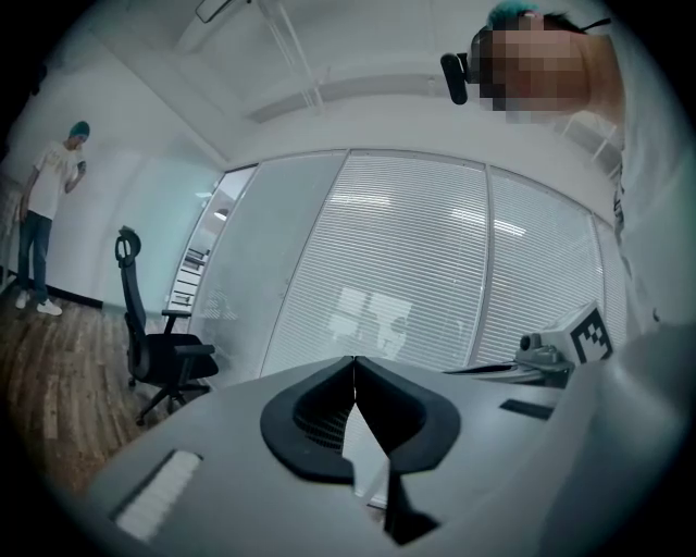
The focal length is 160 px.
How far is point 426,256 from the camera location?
2.787 feet

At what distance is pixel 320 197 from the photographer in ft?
3.839

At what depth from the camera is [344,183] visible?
114.6 cm

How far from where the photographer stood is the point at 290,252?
110.5 centimetres

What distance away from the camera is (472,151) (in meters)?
0.900

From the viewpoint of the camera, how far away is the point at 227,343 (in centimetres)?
107.8

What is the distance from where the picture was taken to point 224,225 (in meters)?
1.475

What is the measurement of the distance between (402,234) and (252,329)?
1.180m

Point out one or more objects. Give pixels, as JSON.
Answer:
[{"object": "person", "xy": [49, 217]}]

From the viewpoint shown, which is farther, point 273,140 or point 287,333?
point 273,140

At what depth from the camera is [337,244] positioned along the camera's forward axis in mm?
1016

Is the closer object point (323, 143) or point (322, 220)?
point (322, 220)

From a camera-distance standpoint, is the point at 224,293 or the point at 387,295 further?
the point at 224,293

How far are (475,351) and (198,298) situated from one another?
7.486 feet

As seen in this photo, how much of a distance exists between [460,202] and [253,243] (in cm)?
156.0

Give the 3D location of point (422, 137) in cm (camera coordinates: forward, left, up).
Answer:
(104.9, -60.4, 115.4)

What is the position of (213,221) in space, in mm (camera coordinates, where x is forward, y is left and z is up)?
(2048, 2105, 860)

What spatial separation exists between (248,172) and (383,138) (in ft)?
5.821
